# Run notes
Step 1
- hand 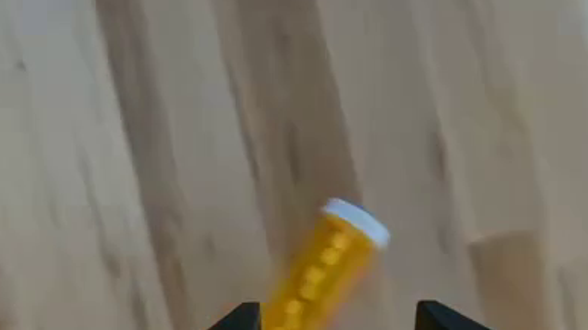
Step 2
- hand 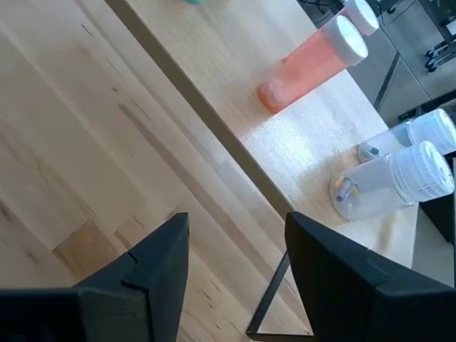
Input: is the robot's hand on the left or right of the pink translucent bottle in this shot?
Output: left
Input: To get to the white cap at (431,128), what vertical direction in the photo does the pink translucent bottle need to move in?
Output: down
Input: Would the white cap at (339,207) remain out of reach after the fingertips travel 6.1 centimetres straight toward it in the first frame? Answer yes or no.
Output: yes
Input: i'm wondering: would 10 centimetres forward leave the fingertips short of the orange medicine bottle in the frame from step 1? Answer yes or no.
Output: no
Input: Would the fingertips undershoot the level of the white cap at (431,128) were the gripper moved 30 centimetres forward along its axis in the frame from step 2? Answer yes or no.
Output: no
